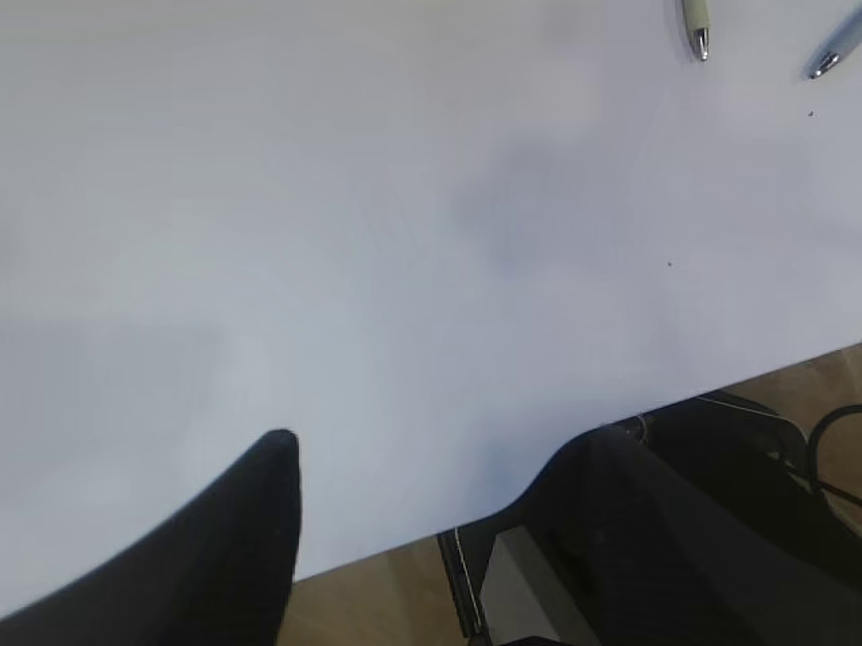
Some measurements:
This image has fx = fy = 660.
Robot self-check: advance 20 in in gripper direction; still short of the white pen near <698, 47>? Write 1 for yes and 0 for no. 0
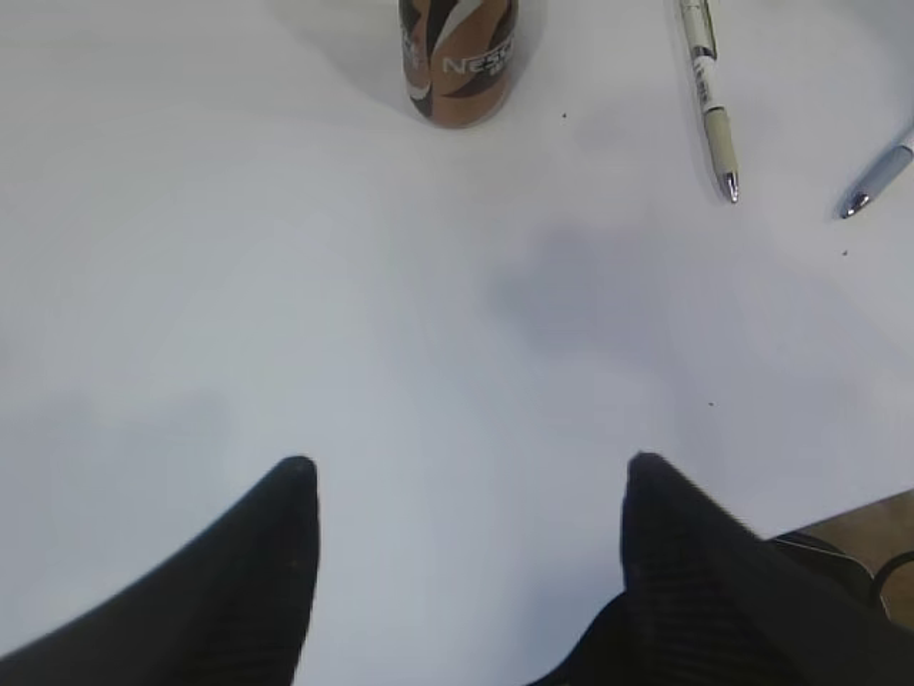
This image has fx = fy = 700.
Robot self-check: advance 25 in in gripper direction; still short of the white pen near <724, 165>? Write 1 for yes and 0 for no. 0
